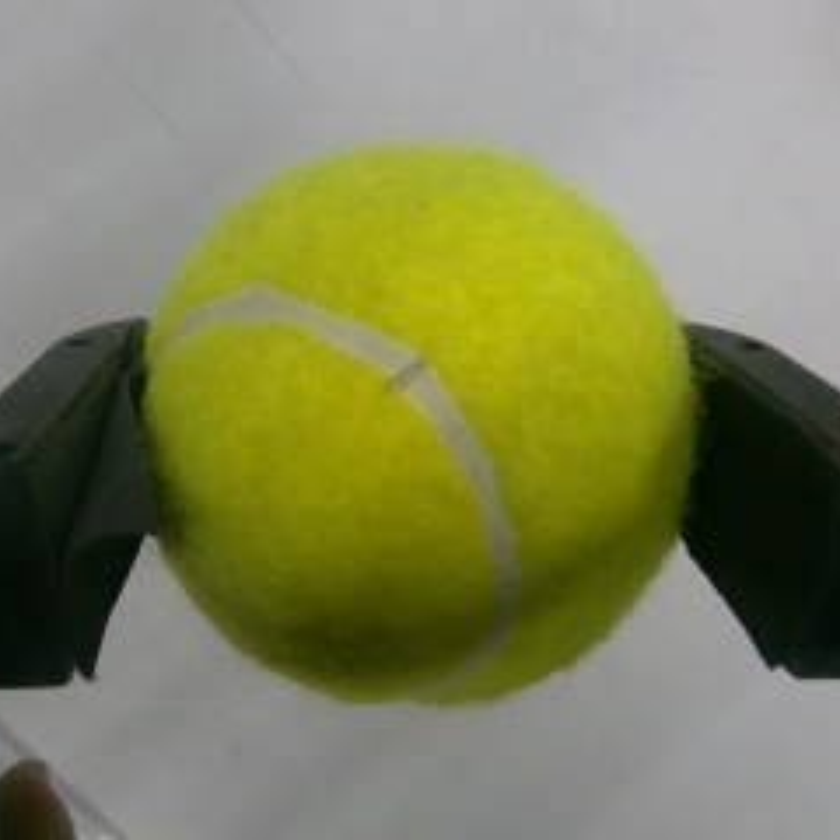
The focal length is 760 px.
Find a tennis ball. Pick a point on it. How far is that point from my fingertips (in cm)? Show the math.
Where the fingertips would meet: pixel (401, 387), depth: about 10.8 cm
Tennis ball: pixel (414, 411), depth: about 6.0 cm
Forward = object depth - fingertip depth = 6.0 - 10.8 = -4.8 cm
Right of the fingertips: about -0.1 cm
Down from the fingertips: about 0.4 cm
Distance = sqrt(forward^2 + right^2 + down^2) = sqrt((-4.8)^2 + (-0.1)^2 + 0.4^2) = 4.8 cm
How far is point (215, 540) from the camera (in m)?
0.069
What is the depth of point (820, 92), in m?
0.191
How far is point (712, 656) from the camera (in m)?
0.204
